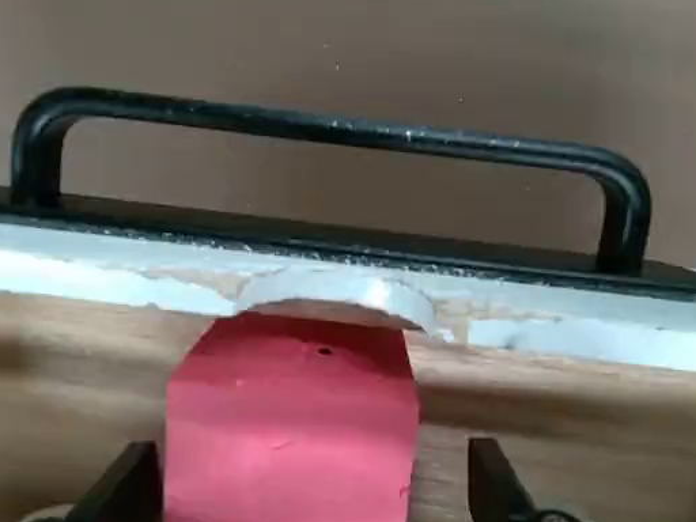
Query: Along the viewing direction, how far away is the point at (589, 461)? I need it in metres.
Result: Somewhere near 0.188 metres.
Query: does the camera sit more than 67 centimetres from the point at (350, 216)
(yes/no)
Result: No.
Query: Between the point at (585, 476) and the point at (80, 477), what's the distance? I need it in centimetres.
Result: It's about 18.9 centimetres.
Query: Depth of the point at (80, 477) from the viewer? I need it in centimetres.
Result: About 20.2 centimetres.
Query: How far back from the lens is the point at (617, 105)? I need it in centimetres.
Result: Looks like 27.7 centimetres.
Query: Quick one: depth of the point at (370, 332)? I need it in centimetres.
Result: 15.4 centimetres or so.
